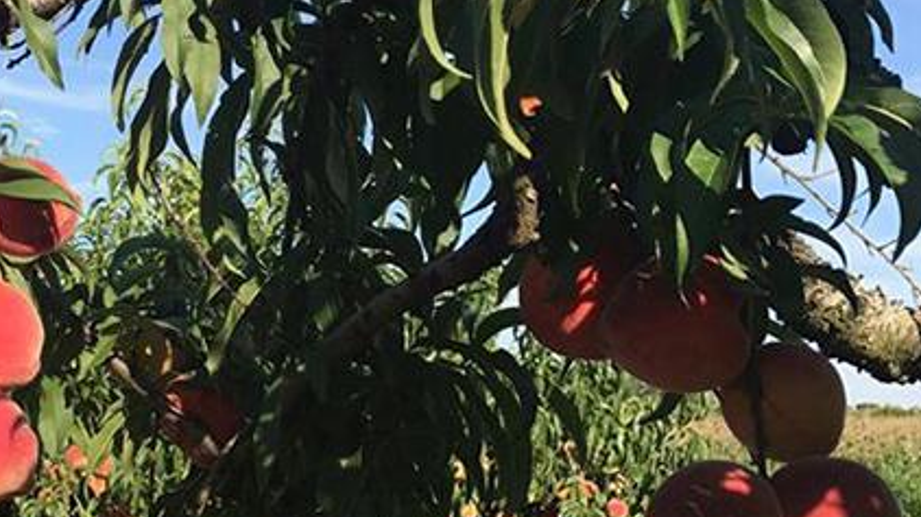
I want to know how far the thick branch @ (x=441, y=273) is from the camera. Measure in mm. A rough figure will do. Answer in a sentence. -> From where the picture was taken, the thick branch @ (x=441, y=273) is about 1135 mm away.
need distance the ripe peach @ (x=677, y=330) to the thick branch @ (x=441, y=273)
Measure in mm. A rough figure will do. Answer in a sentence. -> From the ripe peach @ (x=677, y=330) to the thick branch @ (x=441, y=273) it is 181 mm.
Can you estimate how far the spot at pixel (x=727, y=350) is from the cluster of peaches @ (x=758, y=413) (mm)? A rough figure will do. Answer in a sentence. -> The cluster of peaches @ (x=758, y=413) and the spot at pixel (x=727, y=350) sit about 39 mm from each other.
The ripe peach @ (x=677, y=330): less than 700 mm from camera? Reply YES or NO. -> NO
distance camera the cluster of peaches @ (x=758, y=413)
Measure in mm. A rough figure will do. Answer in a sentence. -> From the look of it, the cluster of peaches @ (x=758, y=413) is 1002 mm from the camera.
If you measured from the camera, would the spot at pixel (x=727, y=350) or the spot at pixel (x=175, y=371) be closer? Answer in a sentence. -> Between the spot at pixel (x=727, y=350) and the spot at pixel (x=175, y=371), the one more in the foreground is the spot at pixel (x=727, y=350).
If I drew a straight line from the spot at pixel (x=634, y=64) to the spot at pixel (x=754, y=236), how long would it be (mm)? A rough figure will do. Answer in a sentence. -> The spot at pixel (x=634, y=64) and the spot at pixel (x=754, y=236) are 112 mm apart.
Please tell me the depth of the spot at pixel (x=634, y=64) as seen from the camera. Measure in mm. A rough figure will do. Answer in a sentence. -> The distance from the camera to the spot at pixel (x=634, y=64) is 990 mm.
